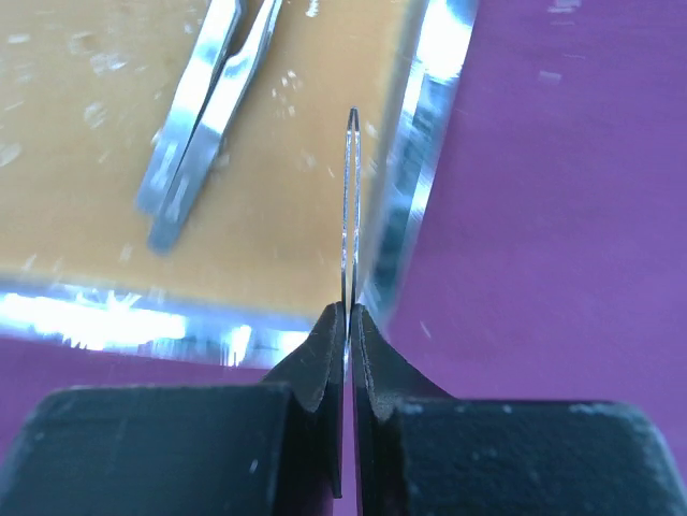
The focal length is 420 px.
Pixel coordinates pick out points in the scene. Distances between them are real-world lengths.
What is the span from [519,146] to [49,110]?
168 mm

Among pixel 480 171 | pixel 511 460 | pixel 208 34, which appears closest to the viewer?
pixel 511 460

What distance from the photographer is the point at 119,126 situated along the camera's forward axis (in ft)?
0.48

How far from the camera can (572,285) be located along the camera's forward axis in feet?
0.61

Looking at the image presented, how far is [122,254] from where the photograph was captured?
0.557ft

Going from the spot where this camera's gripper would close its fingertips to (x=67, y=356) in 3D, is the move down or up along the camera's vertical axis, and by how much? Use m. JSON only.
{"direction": "down", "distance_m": 0.025}

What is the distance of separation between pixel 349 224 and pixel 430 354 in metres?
0.08

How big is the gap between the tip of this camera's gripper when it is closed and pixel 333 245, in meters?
0.03

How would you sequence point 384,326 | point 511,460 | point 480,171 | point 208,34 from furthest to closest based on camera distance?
point 384,326 → point 480,171 → point 208,34 → point 511,460

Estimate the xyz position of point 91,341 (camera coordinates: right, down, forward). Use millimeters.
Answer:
(-116, 34, 186)

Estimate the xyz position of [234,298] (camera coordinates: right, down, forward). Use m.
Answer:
(-0.050, 0.014, 0.181)

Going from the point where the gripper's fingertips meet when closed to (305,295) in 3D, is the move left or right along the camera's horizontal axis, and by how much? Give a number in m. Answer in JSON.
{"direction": "left", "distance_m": 0.019}

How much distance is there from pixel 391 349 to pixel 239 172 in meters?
0.09

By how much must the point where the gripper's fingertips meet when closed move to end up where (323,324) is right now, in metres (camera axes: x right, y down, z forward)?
(-0.007, -0.001, -0.027)

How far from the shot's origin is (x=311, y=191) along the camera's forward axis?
6.33 inches

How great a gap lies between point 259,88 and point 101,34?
0.05 metres

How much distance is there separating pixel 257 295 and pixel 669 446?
9.75 inches

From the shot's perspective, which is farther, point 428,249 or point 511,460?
point 428,249

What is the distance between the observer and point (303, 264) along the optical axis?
0.574ft

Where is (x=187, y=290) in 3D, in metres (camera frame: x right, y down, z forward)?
(-0.070, 0.011, 0.179)

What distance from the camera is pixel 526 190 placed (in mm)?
166

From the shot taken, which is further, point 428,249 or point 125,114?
point 428,249

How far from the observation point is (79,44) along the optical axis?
0.443 feet

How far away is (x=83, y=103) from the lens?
0.471 ft

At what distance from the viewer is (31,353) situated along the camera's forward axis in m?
0.19

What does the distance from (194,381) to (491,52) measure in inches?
7.43

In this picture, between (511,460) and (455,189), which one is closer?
(511,460)
